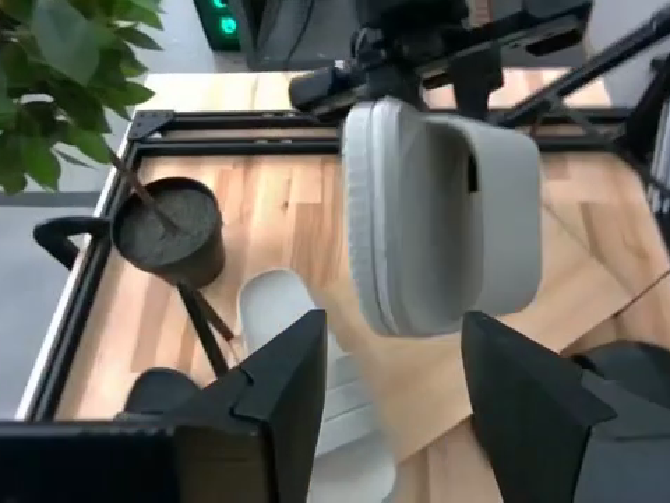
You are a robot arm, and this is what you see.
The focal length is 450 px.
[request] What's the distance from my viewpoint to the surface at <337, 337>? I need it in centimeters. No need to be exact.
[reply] About 49cm
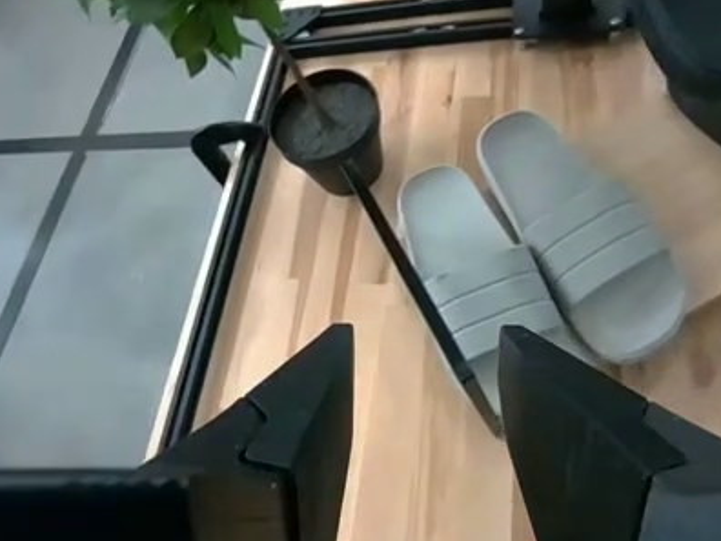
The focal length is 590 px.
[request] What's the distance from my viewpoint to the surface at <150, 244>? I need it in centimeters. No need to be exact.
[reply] About 195cm
